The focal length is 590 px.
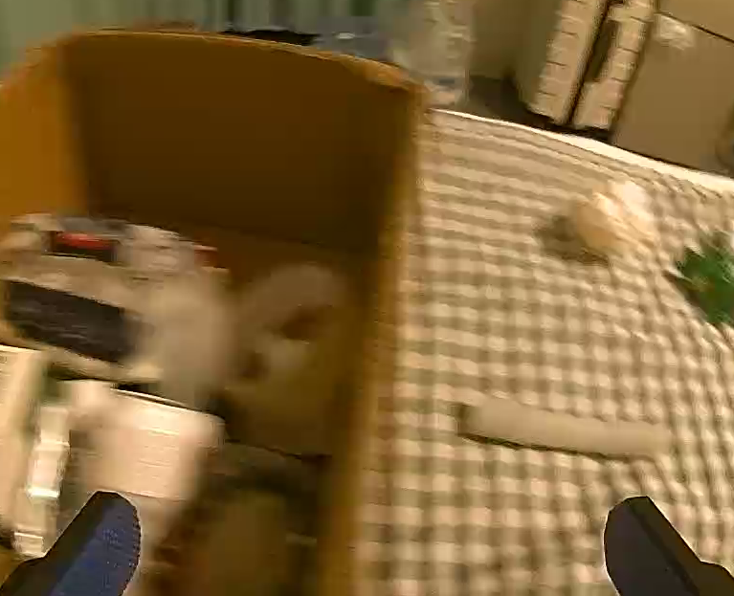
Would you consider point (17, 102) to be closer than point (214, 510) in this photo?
No

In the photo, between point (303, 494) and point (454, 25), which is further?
point (454, 25)

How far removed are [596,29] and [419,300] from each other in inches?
57.40

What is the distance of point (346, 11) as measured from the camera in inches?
75.14

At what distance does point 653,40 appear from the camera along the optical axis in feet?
4.72

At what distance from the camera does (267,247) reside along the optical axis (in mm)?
378

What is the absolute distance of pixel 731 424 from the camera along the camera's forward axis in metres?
0.34

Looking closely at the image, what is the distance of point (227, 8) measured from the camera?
1.88m

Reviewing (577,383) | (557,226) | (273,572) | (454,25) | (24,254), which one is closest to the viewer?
(273,572)

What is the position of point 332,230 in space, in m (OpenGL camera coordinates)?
(-0.022, 0.043, -0.370)

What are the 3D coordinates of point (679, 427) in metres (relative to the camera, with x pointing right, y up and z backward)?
(0.202, -0.081, -0.336)

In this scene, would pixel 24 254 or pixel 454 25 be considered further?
pixel 454 25

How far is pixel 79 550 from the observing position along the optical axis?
82 mm

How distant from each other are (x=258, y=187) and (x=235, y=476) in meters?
0.18

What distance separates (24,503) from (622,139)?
187.8cm

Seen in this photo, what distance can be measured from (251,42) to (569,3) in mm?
1445

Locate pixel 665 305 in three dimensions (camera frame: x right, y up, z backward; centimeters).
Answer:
(22.5, -0.3, -40.4)

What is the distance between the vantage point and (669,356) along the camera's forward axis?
37.2 cm

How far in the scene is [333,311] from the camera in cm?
31.3

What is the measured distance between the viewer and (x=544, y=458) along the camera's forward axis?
31.5 centimetres

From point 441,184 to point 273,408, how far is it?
0.25 m

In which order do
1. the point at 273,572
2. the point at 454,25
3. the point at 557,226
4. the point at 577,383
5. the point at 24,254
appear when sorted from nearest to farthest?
the point at 273,572
the point at 24,254
the point at 577,383
the point at 557,226
the point at 454,25

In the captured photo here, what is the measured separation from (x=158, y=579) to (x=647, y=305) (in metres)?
0.37
